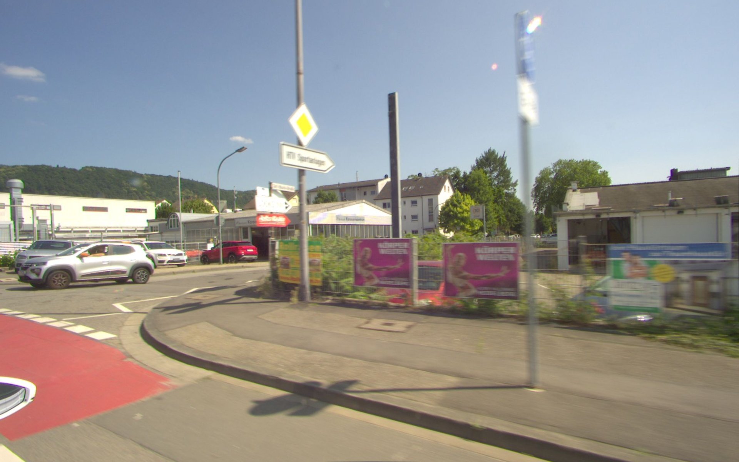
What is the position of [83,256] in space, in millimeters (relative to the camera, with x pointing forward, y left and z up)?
(12217, 9274, -578)

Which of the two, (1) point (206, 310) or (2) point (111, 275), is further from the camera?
(2) point (111, 275)

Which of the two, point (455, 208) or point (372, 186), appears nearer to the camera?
point (455, 208)

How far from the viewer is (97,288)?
1159 centimetres

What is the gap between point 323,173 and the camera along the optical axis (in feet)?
25.4

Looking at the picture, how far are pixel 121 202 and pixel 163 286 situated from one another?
265 feet

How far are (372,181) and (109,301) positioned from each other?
239ft

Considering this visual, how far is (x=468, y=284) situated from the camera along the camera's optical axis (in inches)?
233

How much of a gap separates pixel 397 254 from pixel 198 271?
49.1 ft

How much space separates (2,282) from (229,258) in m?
11.9

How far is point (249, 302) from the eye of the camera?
737cm

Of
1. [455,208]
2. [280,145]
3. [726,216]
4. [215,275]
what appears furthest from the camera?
[455,208]

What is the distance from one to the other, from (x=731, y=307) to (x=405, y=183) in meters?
72.5

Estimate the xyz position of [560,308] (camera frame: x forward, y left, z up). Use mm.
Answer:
(5482, -2760, -984)

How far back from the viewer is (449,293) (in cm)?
610

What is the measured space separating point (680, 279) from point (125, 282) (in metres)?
15.8

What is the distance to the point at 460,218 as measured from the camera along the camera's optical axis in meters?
62.4

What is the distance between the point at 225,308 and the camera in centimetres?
691

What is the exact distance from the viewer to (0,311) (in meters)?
7.59

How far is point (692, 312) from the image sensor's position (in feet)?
15.0

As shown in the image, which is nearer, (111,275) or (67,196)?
(111,275)

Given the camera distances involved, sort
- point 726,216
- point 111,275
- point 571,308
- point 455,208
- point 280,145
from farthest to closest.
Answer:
1. point 455,208
2. point 726,216
3. point 111,275
4. point 280,145
5. point 571,308

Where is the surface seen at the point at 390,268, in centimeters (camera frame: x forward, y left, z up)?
(666, -36, -51)
